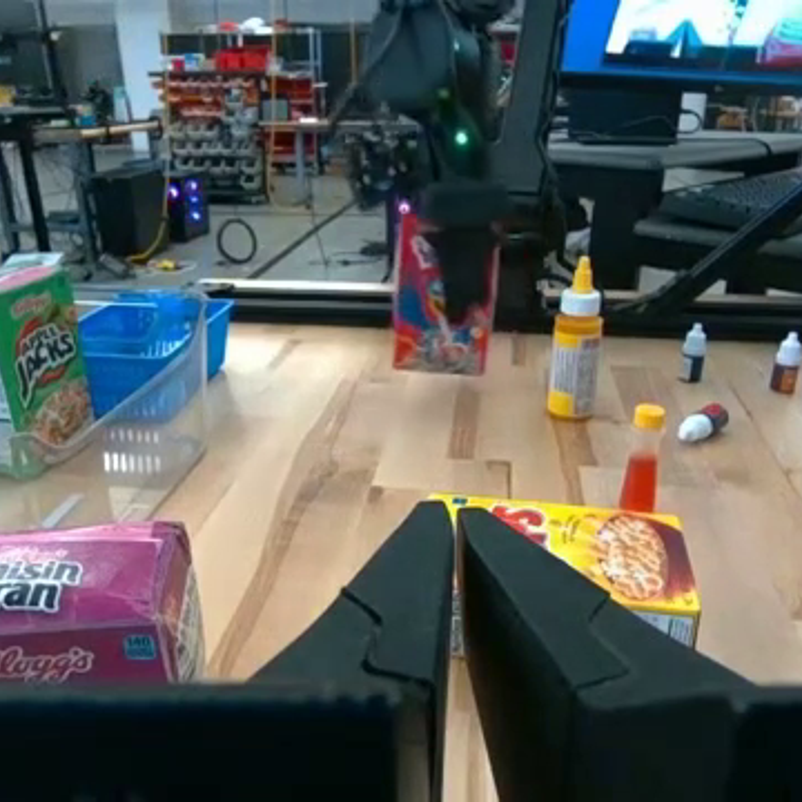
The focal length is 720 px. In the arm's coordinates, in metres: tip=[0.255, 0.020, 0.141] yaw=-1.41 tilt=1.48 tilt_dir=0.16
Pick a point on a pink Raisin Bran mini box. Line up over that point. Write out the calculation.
Pink Raisin Bran mini box: at (52, 609)
Going straight down, the gripper lands: below the image
Error right in the image ≈ -0.094 m
Error up in the image ≈ 0.048 m
Image right, in the arm's axes = (cos(yaw), sin(yaw)) = (cos(-1.41), sin(-1.41)) = (0.160, -0.987)
Image up, in the arm's axes = (-sin(yaw), cos(yaw)) = (0.987, 0.160)
Move = error right × image right + error up × image up = -0.094 × (0.160, -0.987) + 0.048 × (0.987, 0.160) = (0.032, 0.100) m
Target = tip + move = (0.255, 0.020) + (0.032, 0.100) = (0.287, 0.120) m
Distance to move = √(0.032² + 0.100²) = 0.105 m
Lined up already (within 0.02 m)? 0.105 ≥ 0.02, so no
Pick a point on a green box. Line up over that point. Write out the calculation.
Green box: at (7, 313)
Going straight down, the gripper lands: below the image
Error right in the image ≈ -0.248 m
Error up in the image ≈ 0.335 m
Image right, in the arm's axes = (cos(yaw), sin(yaw)) = (cos(-1.41), sin(-1.41)) = (0.160, -0.987)
Image up, in the arm's axes = (-sin(yaw), cos(yaw)) = (0.987, 0.160)
Move = error right × image right + error up × image up = -0.248 × (0.160, -0.987) + 0.335 × (0.987, 0.160) = (0.291, 0.298) m
Target = tip + move = (0.255, 0.020) + (0.291, 0.298) = (0.546, 0.318) m
Distance to move = √(0.291² + 0.298²) = 0.417 m
Lined up already (within 0.02 m)? 0.417 ≥ 0.02, so no
